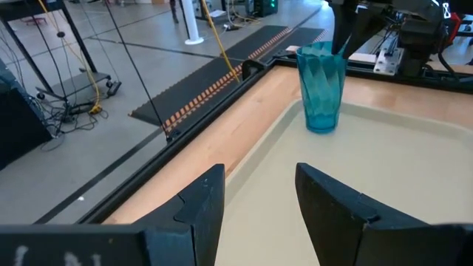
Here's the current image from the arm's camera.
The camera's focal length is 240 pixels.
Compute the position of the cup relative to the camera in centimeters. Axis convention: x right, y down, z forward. 13.5, -11.3, 39.0
